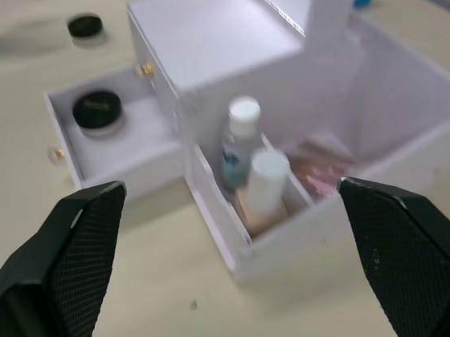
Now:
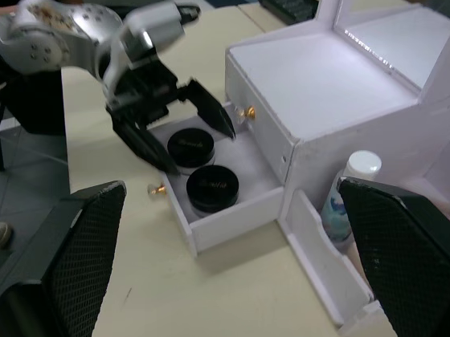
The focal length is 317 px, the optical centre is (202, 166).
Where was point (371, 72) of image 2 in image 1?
[267, 23]
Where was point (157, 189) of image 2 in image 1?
[58, 152]
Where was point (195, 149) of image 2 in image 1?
[101, 109]
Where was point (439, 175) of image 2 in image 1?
[341, 126]
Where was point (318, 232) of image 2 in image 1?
[209, 183]
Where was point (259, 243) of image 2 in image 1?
[166, 201]
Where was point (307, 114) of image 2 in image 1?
[193, 64]
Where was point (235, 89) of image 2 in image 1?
[137, 46]
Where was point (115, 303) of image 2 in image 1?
hidden
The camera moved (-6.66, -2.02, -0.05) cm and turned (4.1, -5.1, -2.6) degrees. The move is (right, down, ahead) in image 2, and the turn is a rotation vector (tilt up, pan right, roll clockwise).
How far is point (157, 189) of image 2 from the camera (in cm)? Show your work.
In image 1: (58, 152)
Lens distortion: small
Without the rotation = (58, 152) rotated by (-4.1, 5.1, 2.6) degrees = (91, 169)
Parallax in x = 91 − 157 = -66 px
Pixels from centre = 91 − 202 = -111 px
Depth = (focal length × move right − pixels from centre × move ahead) / parallax = (317 × (-6.66) − (-111) × (-0.05)) / (-66) = (-2111.22 − 5.55) / (-66) = -2116.77 / (-66) = 32.1 cm
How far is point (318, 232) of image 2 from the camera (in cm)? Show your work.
In image 1: (209, 183)
Lens distortion: small
Without the rotation = (209, 183) rotated by (-4.1, 5.1, 2.6) degrees = (236, 207)
Parallax in x = 236 − 318 = -82 px
Pixels from centre = 236 − 202 = 34 px
Depth = (focal length × move right − pixels from centre × move ahead) / parallax = (317 × (-6.66) − 34 × (-0.05)) / (-82) = (-2111.22 − (-1.7)) / (-82) = -2109.52 / (-82) = 25.7 cm
